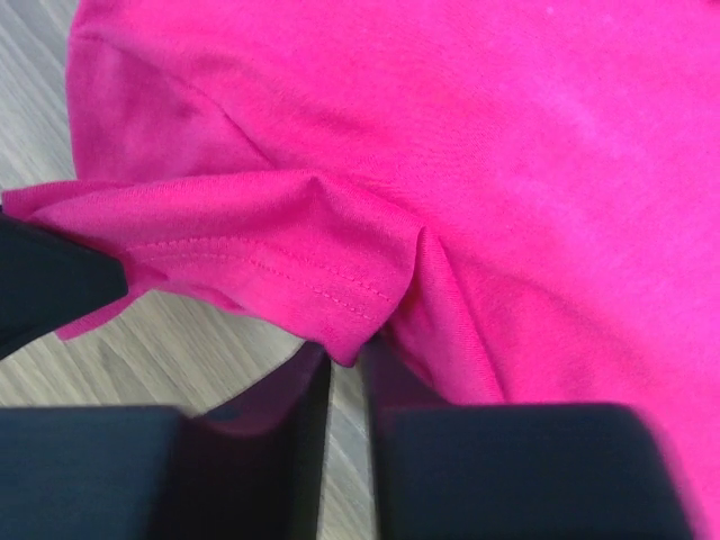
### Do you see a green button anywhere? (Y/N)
N

### Quick one: depth of the shirt located at column 450, row 135?
13.8 centimetres

### What's the length of the vector from point column 665, row 287 to point column 662, row 351?
1.9 centimetres

